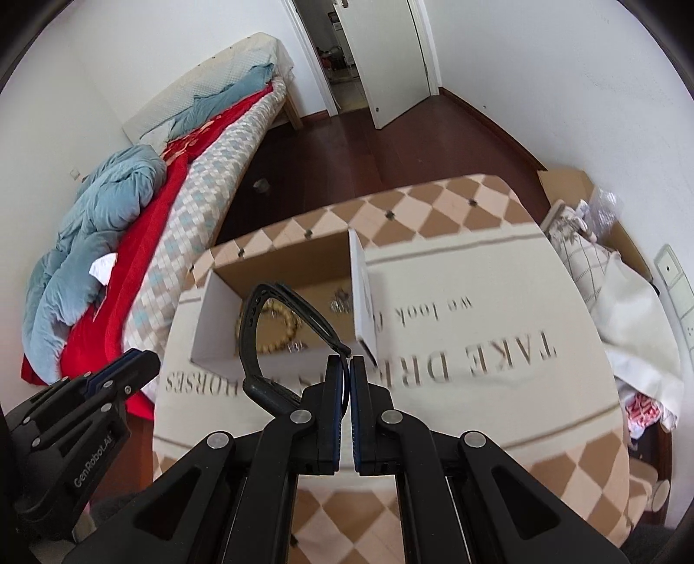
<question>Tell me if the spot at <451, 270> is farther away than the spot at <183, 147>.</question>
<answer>No</answer>
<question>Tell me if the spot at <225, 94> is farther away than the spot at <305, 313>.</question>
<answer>Yes</answer>
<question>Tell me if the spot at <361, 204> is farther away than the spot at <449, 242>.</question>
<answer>Yes</answer>
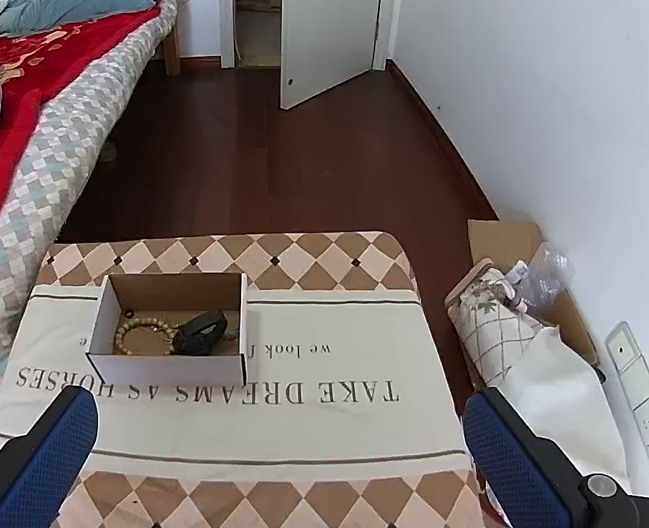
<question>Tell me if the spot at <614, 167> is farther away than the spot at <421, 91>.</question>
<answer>No</answer>
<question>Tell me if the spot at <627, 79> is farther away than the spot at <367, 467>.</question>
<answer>Yes</answer>
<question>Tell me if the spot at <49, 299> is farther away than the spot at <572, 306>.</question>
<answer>No</answer>
